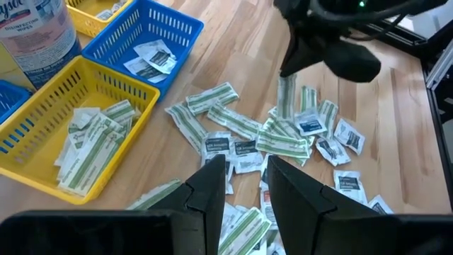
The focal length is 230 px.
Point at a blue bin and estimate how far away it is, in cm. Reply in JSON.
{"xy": [148, 22], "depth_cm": 38.6}
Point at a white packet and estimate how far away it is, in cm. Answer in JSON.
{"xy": [347, 134], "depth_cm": 40.1}
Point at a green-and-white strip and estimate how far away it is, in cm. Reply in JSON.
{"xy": [222, 94], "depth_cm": 37.8}
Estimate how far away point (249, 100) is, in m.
0.39
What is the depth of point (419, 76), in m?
0.55
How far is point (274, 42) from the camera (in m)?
0.48
